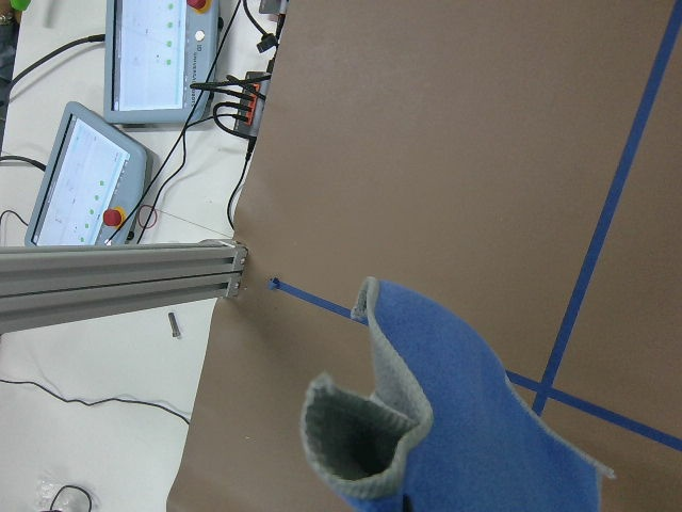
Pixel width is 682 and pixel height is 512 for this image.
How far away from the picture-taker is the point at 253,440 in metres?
0.633

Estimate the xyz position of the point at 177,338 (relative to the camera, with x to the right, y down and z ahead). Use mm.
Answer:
(-274, 140, 820)

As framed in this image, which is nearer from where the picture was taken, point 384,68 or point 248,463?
point 384,68

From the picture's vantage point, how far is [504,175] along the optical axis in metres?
0.488

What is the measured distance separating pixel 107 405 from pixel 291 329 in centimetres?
51.3

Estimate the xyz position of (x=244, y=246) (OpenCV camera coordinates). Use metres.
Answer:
(-0.123, -0.010, 0.622)

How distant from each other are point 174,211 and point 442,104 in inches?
19.35

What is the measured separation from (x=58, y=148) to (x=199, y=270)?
1.728 ft

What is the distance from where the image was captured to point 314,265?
58.5cm

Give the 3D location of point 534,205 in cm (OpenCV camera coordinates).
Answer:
(18.6, -4.8, 47.7)

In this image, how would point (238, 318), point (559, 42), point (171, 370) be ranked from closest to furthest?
point (559, 42) < point (238, 318) < point (171, 370)

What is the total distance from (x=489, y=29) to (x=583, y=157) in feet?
0.517

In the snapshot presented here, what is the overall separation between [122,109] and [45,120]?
0.794 ft

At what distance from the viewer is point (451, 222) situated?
1.683 ft

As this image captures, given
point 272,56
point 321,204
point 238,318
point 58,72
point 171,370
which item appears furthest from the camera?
point 58,72

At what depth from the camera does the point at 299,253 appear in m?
0.592

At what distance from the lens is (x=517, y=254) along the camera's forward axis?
486mm

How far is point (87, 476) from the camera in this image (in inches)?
36.86

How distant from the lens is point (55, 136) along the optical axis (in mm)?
931

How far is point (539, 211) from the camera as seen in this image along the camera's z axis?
0.475 meters

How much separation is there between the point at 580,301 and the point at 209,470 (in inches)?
20.29

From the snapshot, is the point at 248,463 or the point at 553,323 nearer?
the point at 553,323

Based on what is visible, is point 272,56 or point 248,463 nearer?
point 248,463
